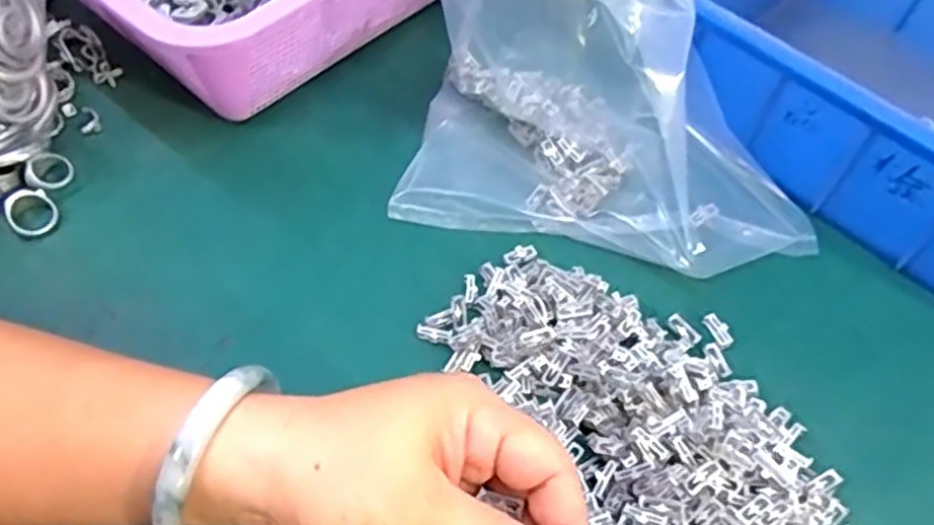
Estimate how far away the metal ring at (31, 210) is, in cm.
37.0
